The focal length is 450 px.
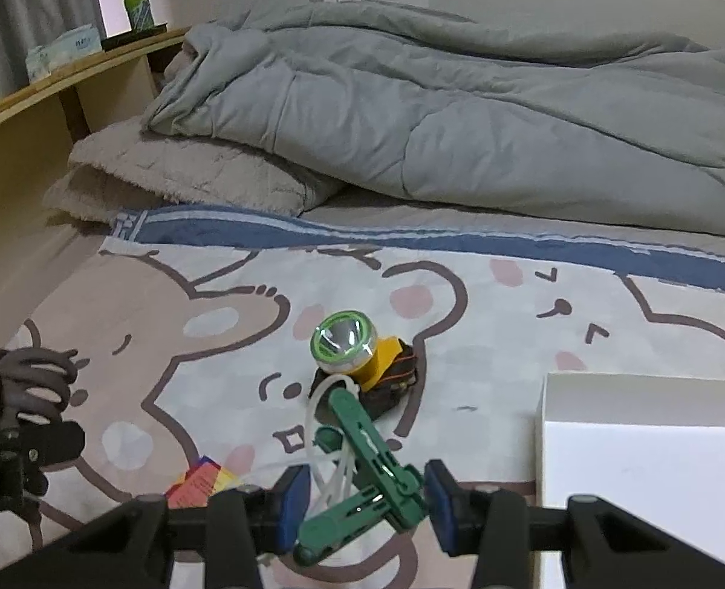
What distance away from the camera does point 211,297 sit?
0.513m

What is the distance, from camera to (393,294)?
0.457 meters

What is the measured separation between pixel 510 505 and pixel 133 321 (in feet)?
1.677

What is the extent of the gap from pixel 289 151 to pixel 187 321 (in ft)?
0.958

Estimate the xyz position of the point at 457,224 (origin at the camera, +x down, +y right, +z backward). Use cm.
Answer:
(-9.8, 12.9, -60.8)

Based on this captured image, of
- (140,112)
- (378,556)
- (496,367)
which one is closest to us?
(378,556)

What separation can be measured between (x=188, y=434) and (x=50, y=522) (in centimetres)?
15.5

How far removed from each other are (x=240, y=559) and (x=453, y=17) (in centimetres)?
110.2

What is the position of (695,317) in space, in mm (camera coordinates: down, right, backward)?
(10, 346, -377)

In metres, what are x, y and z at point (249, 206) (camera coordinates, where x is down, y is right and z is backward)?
(-0.127, -0.158, -0.616)

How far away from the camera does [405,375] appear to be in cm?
33.5

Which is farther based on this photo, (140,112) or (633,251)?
(140,112)

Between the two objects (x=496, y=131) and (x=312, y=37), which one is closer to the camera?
(x=496, y=131)

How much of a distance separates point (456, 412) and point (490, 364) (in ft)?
0.188

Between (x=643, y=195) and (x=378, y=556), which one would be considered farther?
(x=643, y=195)

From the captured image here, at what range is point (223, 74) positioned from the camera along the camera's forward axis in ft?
1.914

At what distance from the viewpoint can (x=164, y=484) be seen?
321mm

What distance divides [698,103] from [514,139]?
364 millimetres

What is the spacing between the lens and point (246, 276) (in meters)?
0.526

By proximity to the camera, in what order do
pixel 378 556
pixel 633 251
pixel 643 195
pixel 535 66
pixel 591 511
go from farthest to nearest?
1. pixel 535 66
2. pixel 643 195
3. pixel 633 251
4. pixel 378 556
5. pixel 591 511

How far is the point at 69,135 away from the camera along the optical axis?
91.6cm

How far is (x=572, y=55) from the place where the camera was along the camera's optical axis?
740mm

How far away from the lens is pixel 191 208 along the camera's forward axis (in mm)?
605
